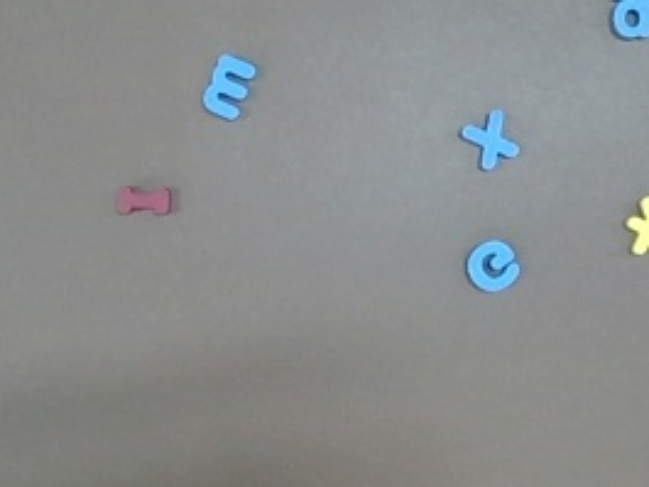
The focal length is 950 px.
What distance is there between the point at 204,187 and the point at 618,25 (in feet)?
0.916

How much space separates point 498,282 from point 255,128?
0.596 feet

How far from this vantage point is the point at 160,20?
1.978ft

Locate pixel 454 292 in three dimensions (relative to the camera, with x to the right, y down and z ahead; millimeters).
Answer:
(83, 31, 601)

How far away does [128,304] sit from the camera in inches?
24.04

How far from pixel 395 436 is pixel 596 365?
13.7cm

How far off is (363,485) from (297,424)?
0.058 m

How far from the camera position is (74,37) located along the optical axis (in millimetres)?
606

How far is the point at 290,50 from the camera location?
1.969 ft

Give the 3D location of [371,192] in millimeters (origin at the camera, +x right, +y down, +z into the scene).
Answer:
(30, -32, 601)

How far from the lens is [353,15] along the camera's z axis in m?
0.597

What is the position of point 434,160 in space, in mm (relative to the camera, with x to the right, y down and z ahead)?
(70, -52, 598)

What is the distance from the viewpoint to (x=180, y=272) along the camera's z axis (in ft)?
1.996

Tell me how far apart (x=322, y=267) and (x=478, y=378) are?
0.123 m

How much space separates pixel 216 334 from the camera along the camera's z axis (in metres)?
0.609

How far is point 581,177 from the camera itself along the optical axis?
59.4cm

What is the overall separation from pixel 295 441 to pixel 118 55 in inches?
10.59

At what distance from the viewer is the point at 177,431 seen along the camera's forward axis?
0.612 metres
